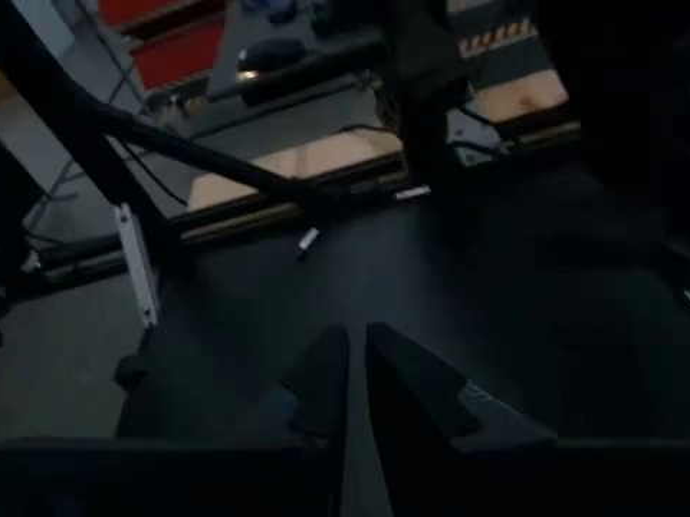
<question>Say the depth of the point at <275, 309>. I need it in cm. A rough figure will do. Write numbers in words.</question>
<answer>fifty centimetres</answer>
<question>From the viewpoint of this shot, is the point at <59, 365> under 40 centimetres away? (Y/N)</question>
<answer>N</answer>
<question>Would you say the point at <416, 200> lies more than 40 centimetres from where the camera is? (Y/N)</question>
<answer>Y</answer>
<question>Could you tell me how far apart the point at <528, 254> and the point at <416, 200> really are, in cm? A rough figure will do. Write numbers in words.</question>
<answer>fifteen centimetres</answer>
